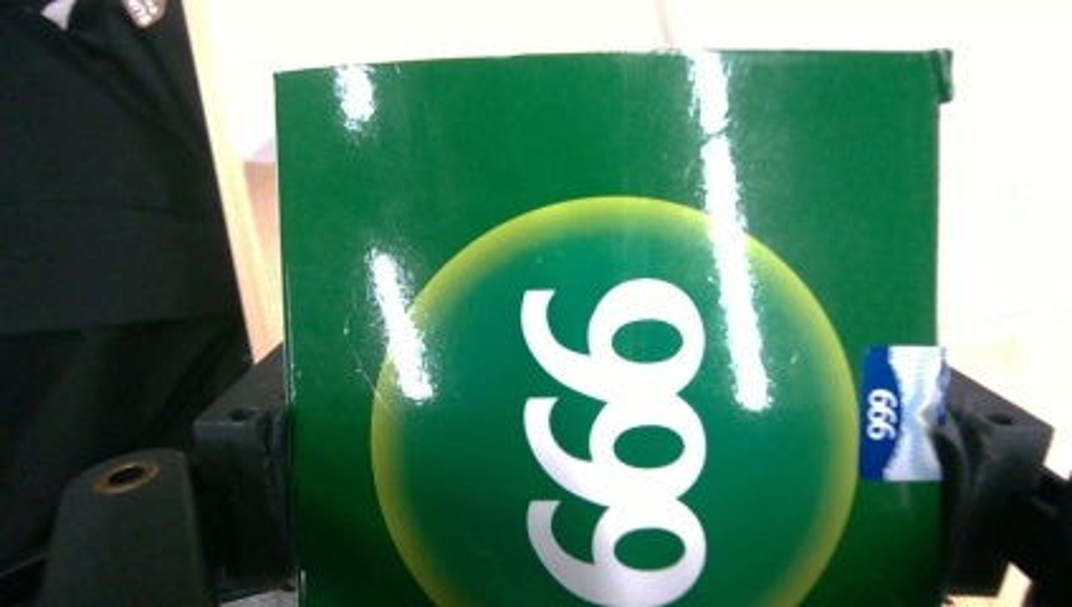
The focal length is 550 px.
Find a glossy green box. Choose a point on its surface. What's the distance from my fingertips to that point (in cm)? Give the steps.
Where the fingertips would meet: pixel (578, 345), depth ≈ 11.2 cm
Glossy green box: pixel (613, 239), depth ≈ 6.4 cm
Forward = object depth − fingertip depth = 6.4 − 11.2 = -4.8 cm
Right of the fingertips ≈ 0.0 cm
Down from the fingertips ≈ -1.6 cm
Distance = √(forward² + right² + down²) = √((-4.8)² + 0.0² + (-1.6)²) = 5.1 cm
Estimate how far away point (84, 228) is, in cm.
25.2
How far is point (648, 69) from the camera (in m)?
0.062
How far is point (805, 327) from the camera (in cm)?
6.5
